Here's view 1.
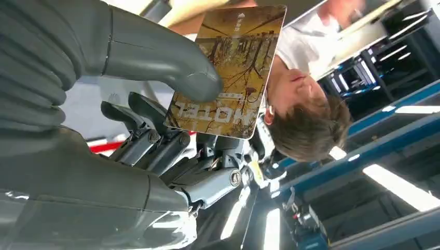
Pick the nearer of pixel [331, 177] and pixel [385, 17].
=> I'd say pixel [385, 17].
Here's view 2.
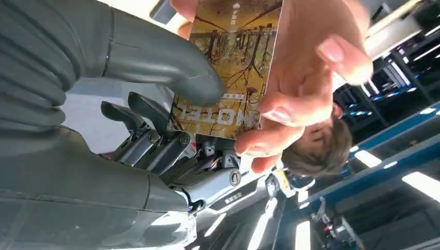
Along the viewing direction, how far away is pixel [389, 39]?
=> 2.38 meters from the camera.
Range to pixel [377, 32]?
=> I'd estimate 2.38 meters.
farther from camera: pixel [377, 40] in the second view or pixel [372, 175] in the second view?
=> Pixel [372, 175] in the second view is farther.
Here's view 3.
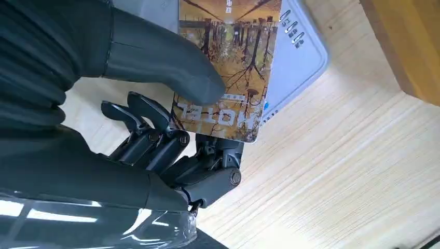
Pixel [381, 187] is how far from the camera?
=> Depth: 0.25 meters.
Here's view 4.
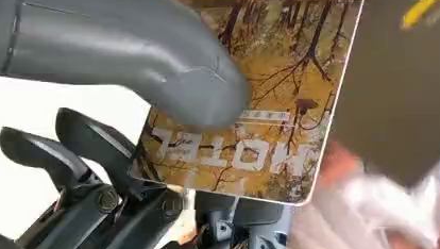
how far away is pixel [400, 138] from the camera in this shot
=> About 0.37 meters.
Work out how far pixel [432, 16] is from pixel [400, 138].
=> About 0.15 meters apart.
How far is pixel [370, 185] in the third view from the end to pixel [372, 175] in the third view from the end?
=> Close to 0.17 meters.
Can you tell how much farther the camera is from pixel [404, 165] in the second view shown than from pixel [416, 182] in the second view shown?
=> The gap is 0.59 meters.
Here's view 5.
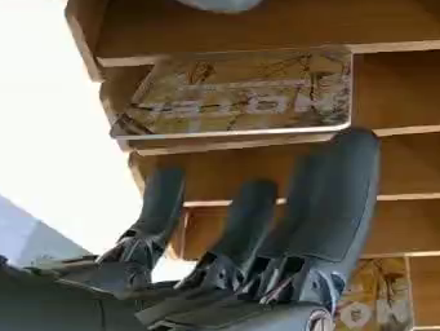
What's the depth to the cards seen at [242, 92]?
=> I'd say 0.13 meters.
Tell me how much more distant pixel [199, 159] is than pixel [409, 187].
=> I'd say 0.03 meters.
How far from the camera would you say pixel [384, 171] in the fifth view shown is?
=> About 0.17 meters from the camera.
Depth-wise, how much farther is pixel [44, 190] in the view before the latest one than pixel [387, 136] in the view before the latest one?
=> Pixel [44, 190] in the view before the latest one is 0.08 meters farther back.
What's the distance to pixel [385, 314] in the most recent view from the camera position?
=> Its depth is about 0.17 meters.
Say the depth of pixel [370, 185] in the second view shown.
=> 3.40 meters or so.
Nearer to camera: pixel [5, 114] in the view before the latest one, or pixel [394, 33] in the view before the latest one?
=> That's pixel [5, 114] in the view before the latest one.
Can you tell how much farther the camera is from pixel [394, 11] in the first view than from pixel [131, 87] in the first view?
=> Roughly 0.83 meters farther from the camera.
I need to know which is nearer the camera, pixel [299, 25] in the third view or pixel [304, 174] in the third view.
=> It looks like pixel [299, 25] in the third view is nearer.
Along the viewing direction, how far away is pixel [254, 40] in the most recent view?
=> That's 0.15 meters.
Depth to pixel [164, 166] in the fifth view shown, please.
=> I'd say 0.19 meters.
